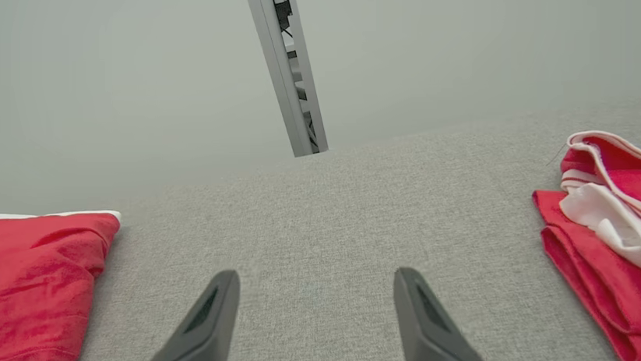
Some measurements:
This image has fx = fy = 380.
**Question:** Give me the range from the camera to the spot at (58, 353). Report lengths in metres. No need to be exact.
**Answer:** The spot at (58, 353) is at a depth of 0.20 metres.

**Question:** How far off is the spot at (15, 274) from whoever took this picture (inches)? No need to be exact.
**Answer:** Relative to the camera, the spot at (15, 274) sits at a depth of 9 inches.

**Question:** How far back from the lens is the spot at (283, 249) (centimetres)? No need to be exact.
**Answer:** Measured from the camera, the spot at (283, 249) is 27 centimetres away.

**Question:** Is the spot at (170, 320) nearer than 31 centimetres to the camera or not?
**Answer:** Yes.

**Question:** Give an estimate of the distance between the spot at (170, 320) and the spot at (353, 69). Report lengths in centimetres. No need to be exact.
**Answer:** The real-world distance between the spot at (170, 320) and the spot at (353, 69) is approximately 54 centimetres.

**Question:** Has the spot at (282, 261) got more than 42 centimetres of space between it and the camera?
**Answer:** No.

